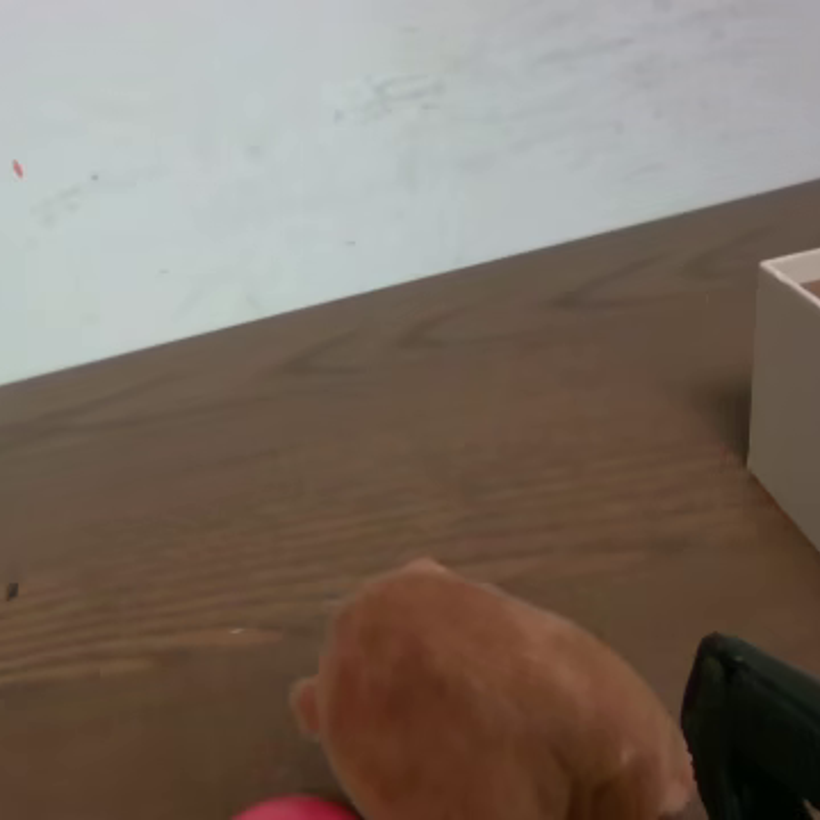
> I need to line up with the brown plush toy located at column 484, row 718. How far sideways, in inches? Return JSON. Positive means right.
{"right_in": 1.6}
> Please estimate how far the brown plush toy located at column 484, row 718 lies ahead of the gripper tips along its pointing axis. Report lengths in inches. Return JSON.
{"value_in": 2.3}
